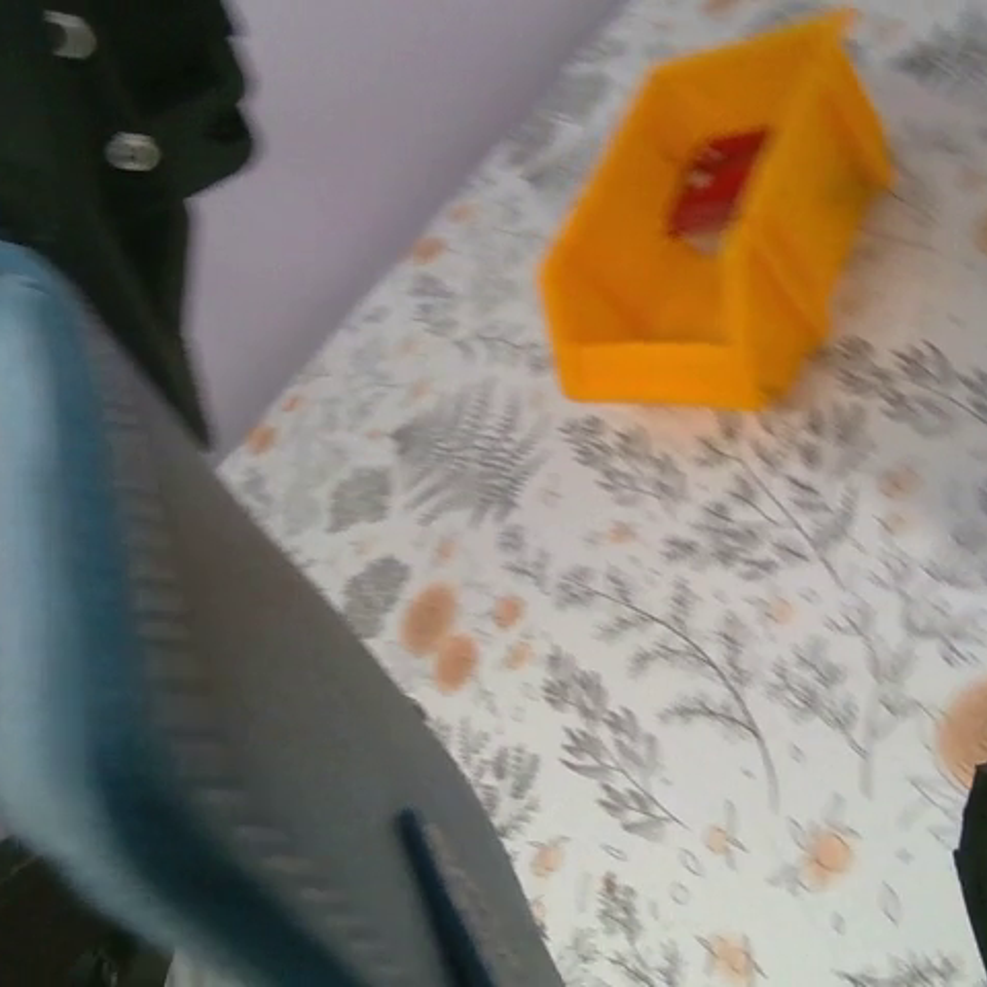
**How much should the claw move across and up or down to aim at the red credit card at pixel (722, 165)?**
2.7 inches to the right, 1.3 inches up

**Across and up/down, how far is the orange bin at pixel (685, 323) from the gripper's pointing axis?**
2.0 inches to the right, 1.7 inches down

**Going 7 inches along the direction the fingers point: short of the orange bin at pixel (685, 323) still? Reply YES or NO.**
YES

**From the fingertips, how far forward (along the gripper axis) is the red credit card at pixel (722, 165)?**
around 16.6 inches

